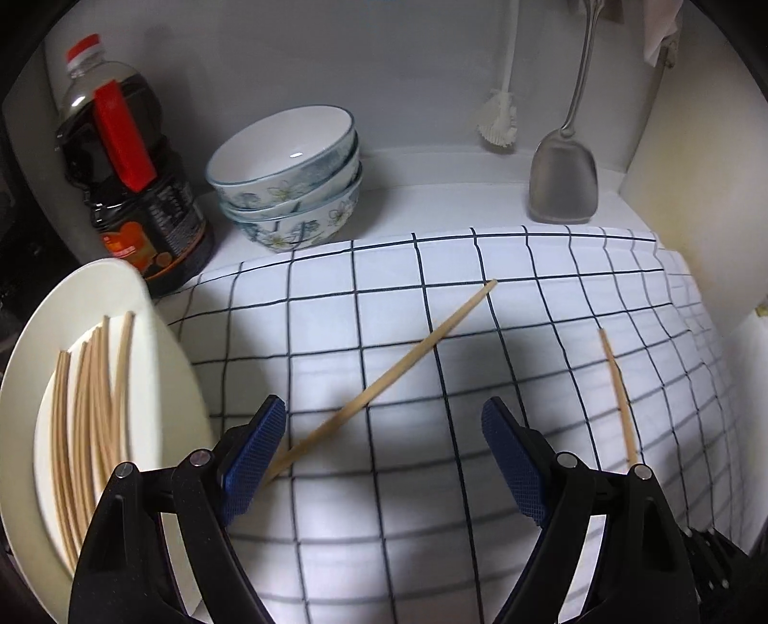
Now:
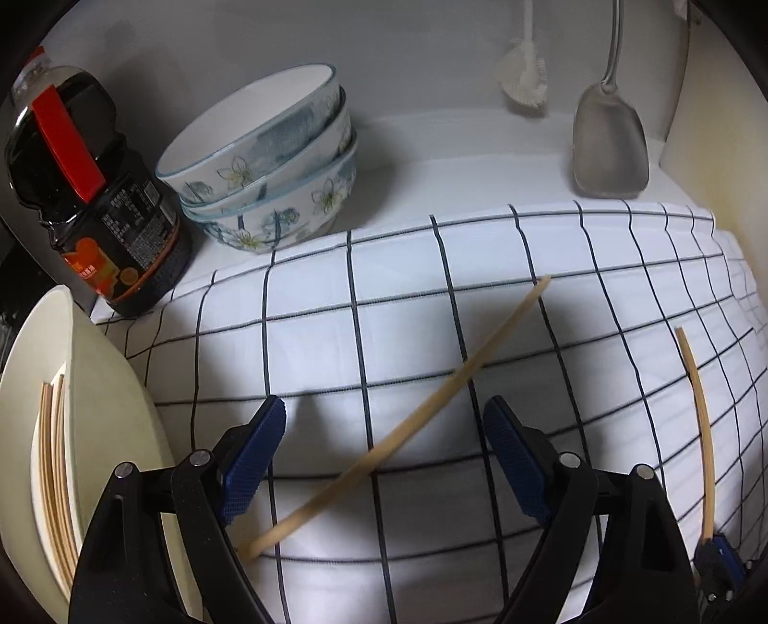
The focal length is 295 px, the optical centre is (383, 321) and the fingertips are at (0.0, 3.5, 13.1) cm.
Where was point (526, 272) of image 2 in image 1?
[479, 276]
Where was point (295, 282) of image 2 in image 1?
[312, 274]
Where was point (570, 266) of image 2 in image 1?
[514, 273]
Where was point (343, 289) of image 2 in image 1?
[348, 281]
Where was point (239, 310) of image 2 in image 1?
[267, 292]
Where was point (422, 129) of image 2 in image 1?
[412, 160]
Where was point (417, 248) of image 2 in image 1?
[402, 255]
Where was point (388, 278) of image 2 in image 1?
[380, 275]
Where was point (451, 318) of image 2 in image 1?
[423, 304]
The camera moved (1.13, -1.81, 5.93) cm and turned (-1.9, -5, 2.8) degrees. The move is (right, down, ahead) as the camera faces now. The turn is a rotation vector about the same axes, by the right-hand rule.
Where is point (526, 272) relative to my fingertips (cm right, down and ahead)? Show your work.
In image 1: (479, 276)
Lens distortion: too large to triangulate
Depth by eye ≈ 14.1 cm
Right of the camera ≈ 7.5 cm
Down from the camera ≈ -2.6 cm
Offset = (right, down, depth) - fingertips = (7.5, -2.6, 14.1) - (0.0, 3.5, 13.1) = (7.5, -6.1, 1.0) cm
Would closing now pinch that exact spot? no
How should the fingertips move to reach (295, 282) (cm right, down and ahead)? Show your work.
In image 1: (312, 274)
Lens distortion: small
Without the rotation = (312, 274) rotated by (1.9, 5, -2.8) degrees = (336, 268)
Disparity in x = 336 - 295 = 41 px
Pixels from centre = 336 - 383 = -47 px
Depth = (focal length · move right - pixels from centre · move ahead) / disparity = (295 · 1.13 - (-47) · 5.93) / 41 = (333.35 - (-278.71)) / 41 = 612.06 / 41 = 14.9 cm
Right of the camera ≈ -4.6 cm
Down from the camera ≈ -2.0 cm
Offset = (right, down, depth) - fingertips = (-4.6, -2.0, 14.9) - (0.0, 3.5, 13.1) = (-4.6, -5.5, 1.8) cm
Would closing now pinch that exact spot? no
